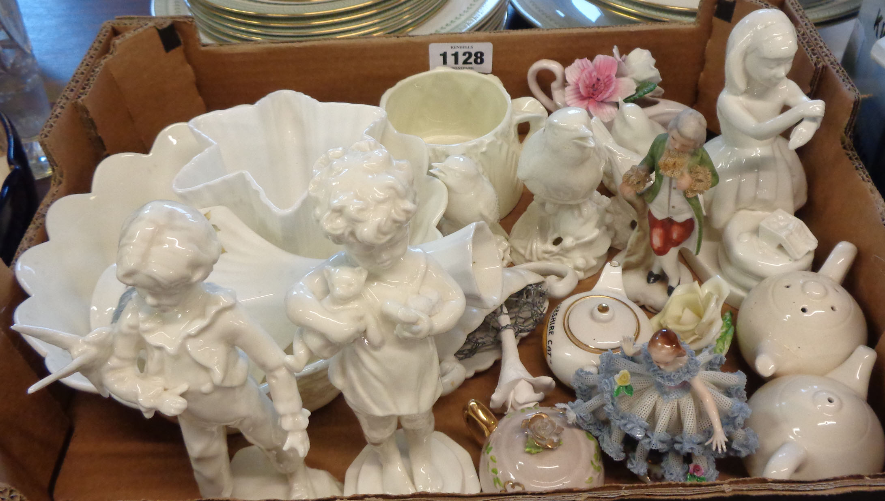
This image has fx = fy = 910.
**Question:** Estimate how far from the lens the white porcelain figurine of boy @ [397, 315] is. (in cm) No need to be exact.
**Answer:** 42 cm

**Question:** How much distance separates the camera from the white figurine of woman in bonnet @ [759, 122] (cm)? No need to be exact.
**Answer:** 58 cm

**Question:** Does the white chick figurine @ [563, 196] lie farther from the camera than the cream ceramic mug? Yes or no?
**Answer:** no

**Question:** I'd like to know the distance between the white figurine of woman in bonnet @ [759, 122] and the white porcelain figurine of boy @ [397, 315]. (in cm) No need to be exact.
**Answer:** 29 cm

**Question:** quick q: the white shell-shaped bowl under 30 cm from the cam? Yes or no?
**Answer:** no

**Question:** What distance is pixel [589, 88] from the camera at (cm)? No need to be exact.
**Answer:** 69 cm

**Question:** checking depth order, pixel [108, 119] or pixel [827, 421] nearer the camera?
**Answer:** pixel [827, 421]

**Question:** Camera-to-pixel [21, 389] range (cm)? No need to be exact.
**Answer:** 51 cm

